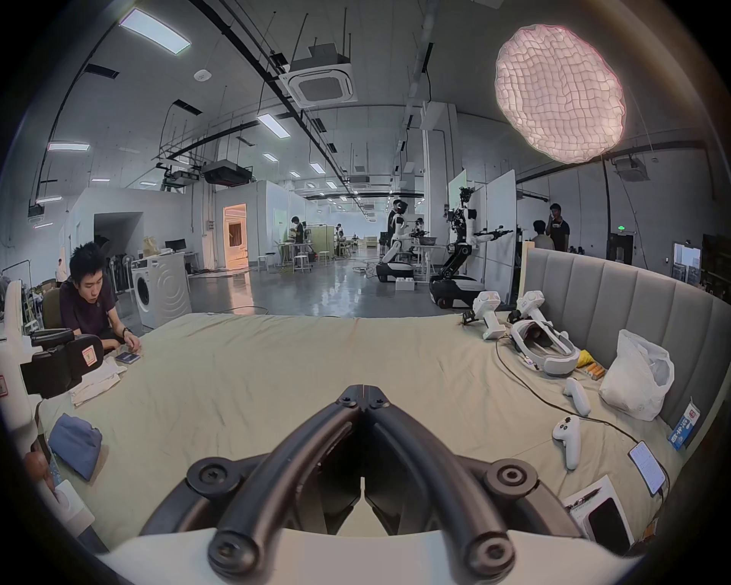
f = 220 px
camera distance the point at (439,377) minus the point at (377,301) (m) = -2.50
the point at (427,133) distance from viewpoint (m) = 4.89
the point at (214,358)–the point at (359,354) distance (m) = 0.52
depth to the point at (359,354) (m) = 0.70
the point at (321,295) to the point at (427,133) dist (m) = 5.39
